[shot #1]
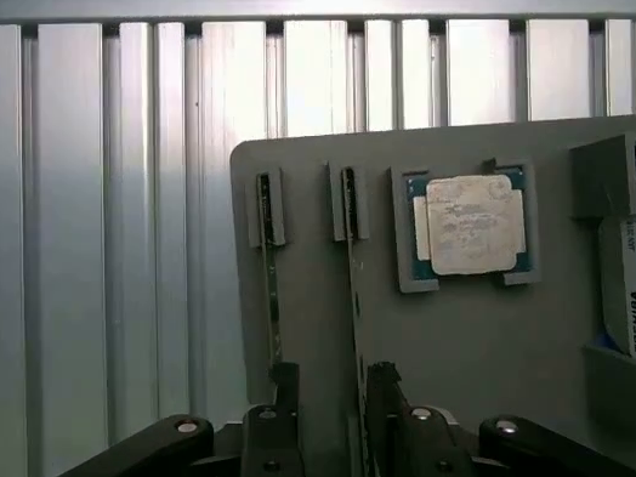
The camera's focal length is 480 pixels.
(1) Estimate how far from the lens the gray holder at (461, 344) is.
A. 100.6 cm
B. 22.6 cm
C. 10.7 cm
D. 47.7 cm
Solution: B. 22.6 cm
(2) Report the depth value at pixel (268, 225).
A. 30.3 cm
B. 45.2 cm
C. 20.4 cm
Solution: C. 20.4 cm
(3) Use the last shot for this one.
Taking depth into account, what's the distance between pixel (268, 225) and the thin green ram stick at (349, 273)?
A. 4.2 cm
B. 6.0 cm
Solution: A. 4.2 cm
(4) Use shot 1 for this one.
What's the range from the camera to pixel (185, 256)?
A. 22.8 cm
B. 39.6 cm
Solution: A. 22.8 cm
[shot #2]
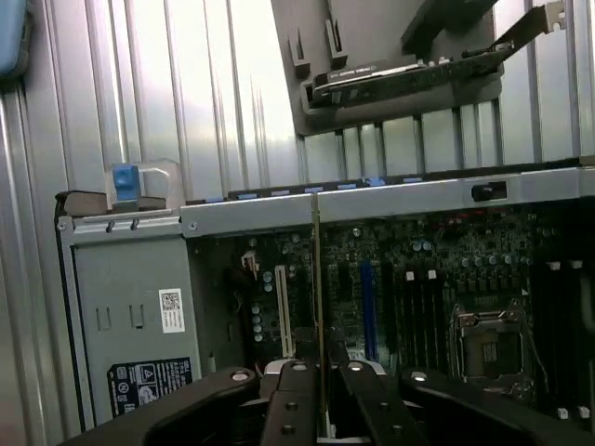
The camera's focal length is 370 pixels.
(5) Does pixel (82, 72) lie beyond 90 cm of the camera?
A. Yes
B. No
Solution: B. No
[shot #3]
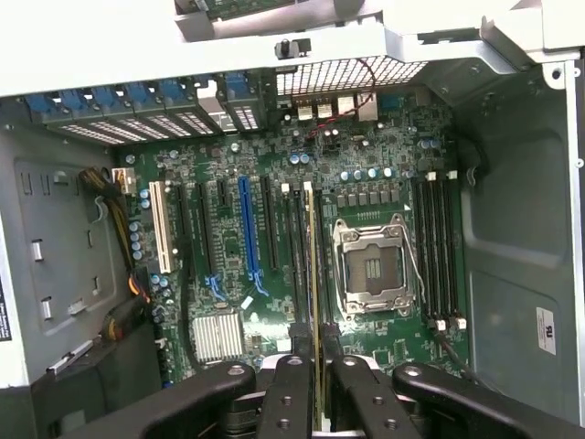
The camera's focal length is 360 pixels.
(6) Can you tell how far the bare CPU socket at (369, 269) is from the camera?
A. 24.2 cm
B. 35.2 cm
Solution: B. 35.2 cm
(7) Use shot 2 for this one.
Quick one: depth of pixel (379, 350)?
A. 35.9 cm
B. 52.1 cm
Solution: A. 35.9 cm
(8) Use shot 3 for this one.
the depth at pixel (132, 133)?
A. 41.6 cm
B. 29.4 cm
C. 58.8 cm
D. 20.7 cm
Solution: B. 29.4 cm
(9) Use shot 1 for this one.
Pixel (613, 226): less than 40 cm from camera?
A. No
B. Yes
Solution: B. Yes
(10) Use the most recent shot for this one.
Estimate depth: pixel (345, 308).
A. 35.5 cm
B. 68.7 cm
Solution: A. 35.5 cm
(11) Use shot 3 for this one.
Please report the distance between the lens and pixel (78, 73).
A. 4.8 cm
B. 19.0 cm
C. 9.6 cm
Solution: B. 19.0 cm
